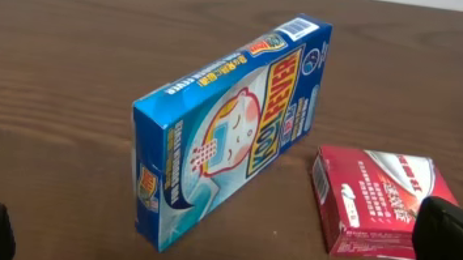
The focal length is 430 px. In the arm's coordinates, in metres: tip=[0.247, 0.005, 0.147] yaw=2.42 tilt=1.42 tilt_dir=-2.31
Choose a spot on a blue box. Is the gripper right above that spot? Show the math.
Blue box: at (224, 118)
Going straight down, the gripper lands: below the picture
Offset right in the picture ≈ 0.023 m
Offset up in the picture ≈ 0.131 m
Picture right, in the arm's axes = (cos(yaw), sin(yaw)) = (cos(2.42), sin(2.42)) = (-0.751, 0.661)
Picture up, in the arm's axes = (-sin(yaw), cos(yaw)) = (-0.661, -0.751)
Move = offset right × picture right + offset up × picture up = 0.023 × (-0.751, 0.661) + 0.131 × (-0.661, -0.751) = (-0.104, -0.083) m
Target = tip + move = (0.247, 0.005) + (-0.104, -0.083) = (0.143, -0.078) m
Length of the move = √((-0.104)² + (-0.083)²) = 0.133 m
Lined up (within 0.02 m)? 0.133 ≥ 0.02, so no
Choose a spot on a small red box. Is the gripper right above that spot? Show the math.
Small red box: at (373, 186)
Going straight down, the gripper lands: below the picture
Offset right in the picture ≈ 0.128 m
Offset up in the picture ≈ 0.126 m
Picture right, in the arm's axes = (cos(yaw), sin(yaw)) = (cos(2.42), sin(2.42)) = (-0.751, 0.661)
Picture up, in the arm's axes = (-sin(yaw), cos(yaw)) = (-0.661, -0.751)
Move = offset right × picture right + offset up × picture up = 0.128 × (-0.751, 0.661) + 0.126 × (-0.661, -0.751) = (-0.179, -0.010) m
Target = tip + move = (0.247, 0.005) + (-0.179, -0.010) = (0.068, -0.005) m
Length of the move = √((-0.179)² + (-0.010)²) = 0.179 m
Lined up (within 0.02 m)? 0.179 ≥ 0.02, so no
